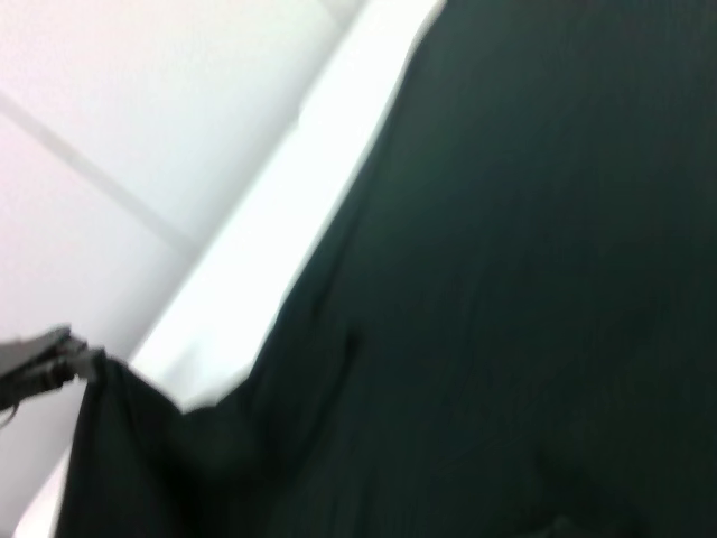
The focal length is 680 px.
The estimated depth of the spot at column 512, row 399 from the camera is 351 millimetres.
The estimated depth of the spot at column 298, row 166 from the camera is 819 millimetres.
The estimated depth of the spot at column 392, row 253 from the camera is 524 millimetres.
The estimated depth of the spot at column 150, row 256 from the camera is 878 millimetres.
